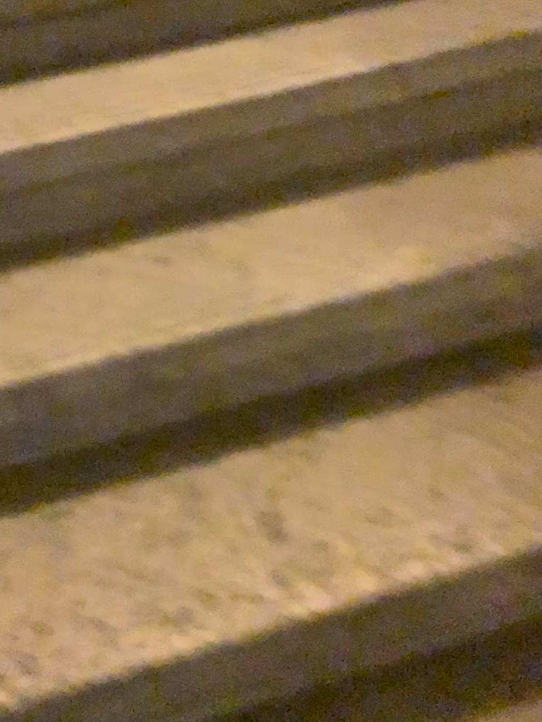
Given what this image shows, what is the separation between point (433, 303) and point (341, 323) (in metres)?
0.14

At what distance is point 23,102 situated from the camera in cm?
138

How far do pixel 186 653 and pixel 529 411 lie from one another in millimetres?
514

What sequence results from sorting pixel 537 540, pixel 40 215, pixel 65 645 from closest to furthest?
1. pixel 65 645
2. pixel 537 540
3. pixel 40 215

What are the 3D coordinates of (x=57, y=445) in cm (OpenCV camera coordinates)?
(-27, 11, 116)

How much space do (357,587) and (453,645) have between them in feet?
0.49

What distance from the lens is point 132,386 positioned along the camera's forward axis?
1.09m

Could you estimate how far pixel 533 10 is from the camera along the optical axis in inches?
57.3

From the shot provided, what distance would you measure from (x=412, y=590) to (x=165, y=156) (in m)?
0.74

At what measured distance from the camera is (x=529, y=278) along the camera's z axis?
124 centimetres

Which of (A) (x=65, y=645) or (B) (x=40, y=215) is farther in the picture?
(B) (x=40, y=215)

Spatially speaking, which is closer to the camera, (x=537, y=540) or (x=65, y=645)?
(x=65, y=645)

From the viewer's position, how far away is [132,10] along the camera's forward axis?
153cm

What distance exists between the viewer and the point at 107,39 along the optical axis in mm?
1530

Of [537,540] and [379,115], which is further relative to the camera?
[379,115]

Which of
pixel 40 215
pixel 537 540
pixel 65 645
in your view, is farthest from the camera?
pixel 40 215

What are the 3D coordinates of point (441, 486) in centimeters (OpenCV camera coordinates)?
(19, 14, 104)

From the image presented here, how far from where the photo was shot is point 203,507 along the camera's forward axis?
3.44 ft

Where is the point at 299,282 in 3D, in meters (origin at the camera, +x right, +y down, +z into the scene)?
(0.04, -0.10, 1.15)

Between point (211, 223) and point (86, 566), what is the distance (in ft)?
1.80

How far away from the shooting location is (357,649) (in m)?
1.00

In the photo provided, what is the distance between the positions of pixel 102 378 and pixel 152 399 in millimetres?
90

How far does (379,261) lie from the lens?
1168 mm
